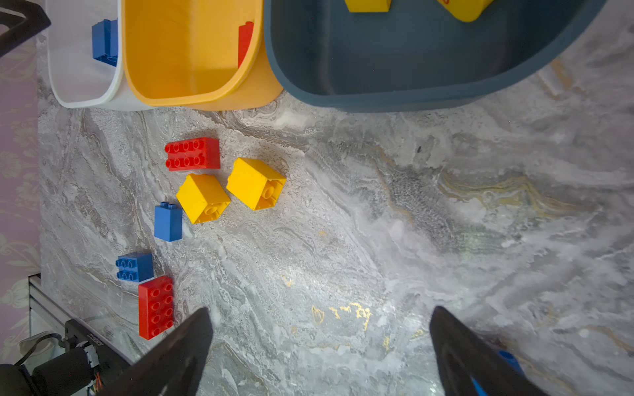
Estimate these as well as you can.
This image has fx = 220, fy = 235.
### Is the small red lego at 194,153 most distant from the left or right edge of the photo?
right

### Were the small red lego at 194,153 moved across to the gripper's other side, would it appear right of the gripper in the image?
yes

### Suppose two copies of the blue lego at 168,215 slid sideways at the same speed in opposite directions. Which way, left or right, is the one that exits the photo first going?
left

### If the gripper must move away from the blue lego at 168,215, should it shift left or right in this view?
right

